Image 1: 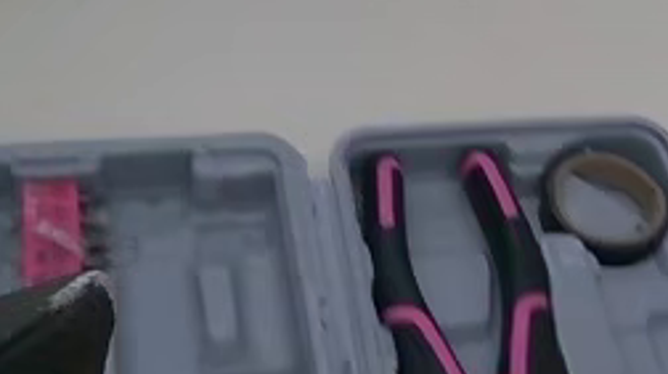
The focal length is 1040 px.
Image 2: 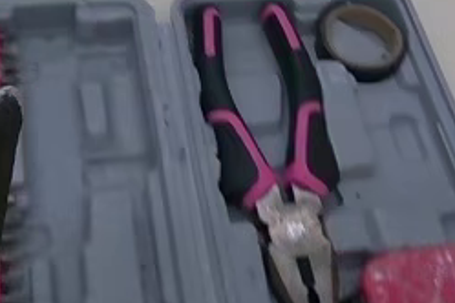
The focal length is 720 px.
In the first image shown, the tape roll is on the right.
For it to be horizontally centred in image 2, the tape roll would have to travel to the left.
